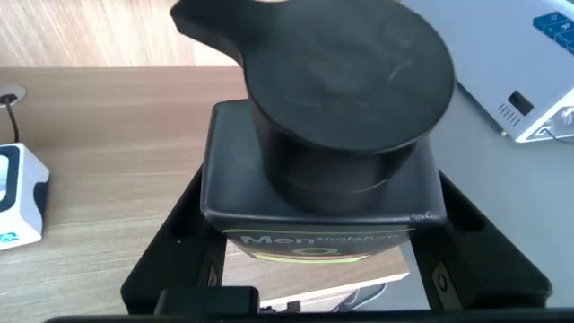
What's the camera's distance to the spot at pixel [478, 248] in centimeters?

7.3

Please report how much more distance separates the camera from the spot at pixel [15, 204] than from the spot at pixel [379, 230]. (Unit: centimeters)

25.5

Please tell me the depth of the spot at pixel [128, 103] as seen from the camera. (Unit: centimeters)

50.2

Give me the range from the camera to the spot at pixel [24, 277]. (Unit: centimeters)

32.3

Can you tell me whether the spot at pixel [123, 88] or the spot at pixel [64, 156] is closer to the camera?

spot at pixel [64, 156]

Now find how far the spot at pixel [128, 103] is from the spot at pixel [478, 248]. (Unit: centimeters)

54.9

What's the distance between the spot at pixel [379, 230] and the spot at pixel [123, 88] in centimeters?

56.1

